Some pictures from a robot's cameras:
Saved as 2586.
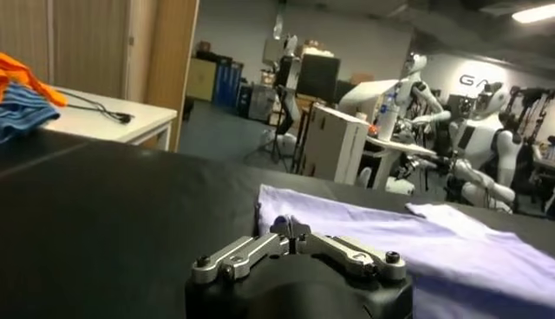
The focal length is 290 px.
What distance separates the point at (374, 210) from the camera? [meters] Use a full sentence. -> In camera coordinates, the point at (374, 210) has a depth of 0.5 meters.
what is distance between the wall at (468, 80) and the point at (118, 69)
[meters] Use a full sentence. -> From the wall at (468, 80) to the point at (118, 69) it is 6.5 meters.
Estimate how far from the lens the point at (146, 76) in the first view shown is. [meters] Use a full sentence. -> The point at (146, 76) in the first view shown has a depth from the camera of 2.1 meters.
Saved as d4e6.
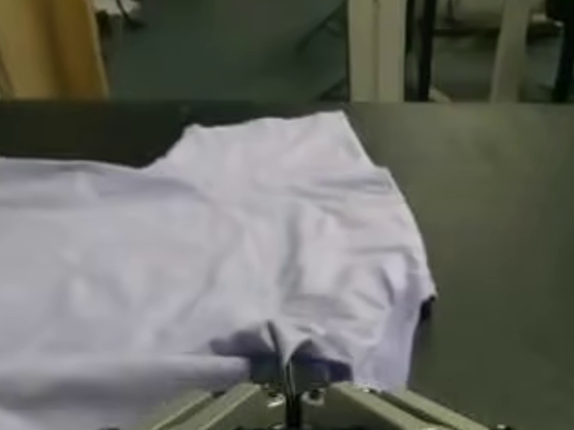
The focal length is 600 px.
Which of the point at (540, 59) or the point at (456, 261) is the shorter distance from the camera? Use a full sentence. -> Between the point at (540, 59) and the point at (456, 261), the one that comes first in depth is the point at (456, 261).
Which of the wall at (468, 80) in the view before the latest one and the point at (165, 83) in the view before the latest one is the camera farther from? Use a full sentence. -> Ranking the wall at (468, 80) in the view before the latest one and the point at (165, 83) in the view before the latest one by depth, the farther comes out as the wall at (468, 80) in the view before the latest one.
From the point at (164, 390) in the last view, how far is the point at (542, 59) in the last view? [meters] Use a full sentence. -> The point at (164, 390) in the last view and the point at (542, 59) in the last view are 3.1 meters apart.
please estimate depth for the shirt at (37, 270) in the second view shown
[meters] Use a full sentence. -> The shirt at (37, 270) in the second view shown sits 0.4 meters from the camera.
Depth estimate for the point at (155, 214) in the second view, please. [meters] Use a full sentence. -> The camera is separated from the point at (155, 214) in the second view by 0.4 meters.
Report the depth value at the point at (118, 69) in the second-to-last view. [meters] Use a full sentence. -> The camera sees the point at (118, 69) in the second-to-last view at a depth of 1.7 meters.
